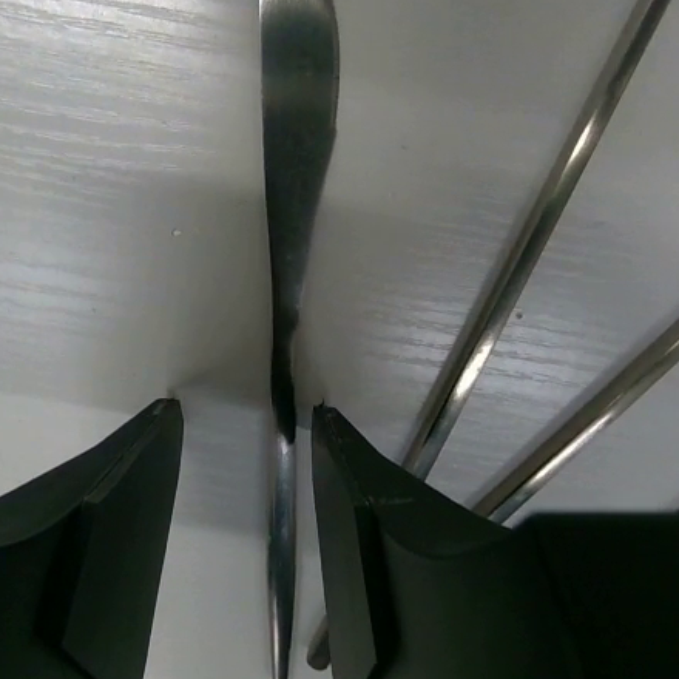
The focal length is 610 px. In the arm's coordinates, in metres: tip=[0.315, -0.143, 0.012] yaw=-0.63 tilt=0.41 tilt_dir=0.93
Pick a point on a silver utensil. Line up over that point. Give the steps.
Silver utensil: pixel (297, 142)
Where the gripper would land: (240, 414)
Error right in the image ≈ 0.011 m
Error up in the image ≈ 0.065 m
Image right, in the arm's axes = (cos(yaw), sin(yaw)) = (cos(-0.63), sin(-0.63)) = (0.808, -0.589)
Image up, in the arm's axes = (-sin(yaw), cos(yaw)) = (0.589, 0.808)
Move = error right × image right + error up × image up = 0.011 × (0.808, -0.589) + 0.065 × (0.589, 0.808) = (0.047, 0.046) m
Target = tip + move = (0.315, -0.143) + (0.047, 0.046) = (0.362, -0.097) m
Length of the move = √(0.047² + 0.046²) = 0.066 m
Lined up already (within 0.02 m)? 0.066 ≥ 0.02, so no
